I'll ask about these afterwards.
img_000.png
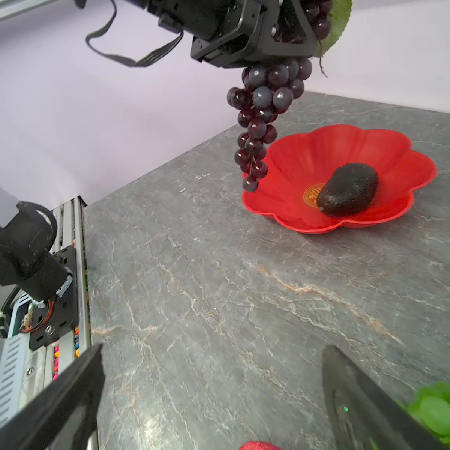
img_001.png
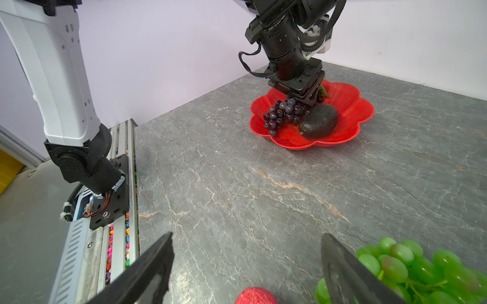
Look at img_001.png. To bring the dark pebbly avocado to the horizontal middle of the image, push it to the left.
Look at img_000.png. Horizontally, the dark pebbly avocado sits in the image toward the right.
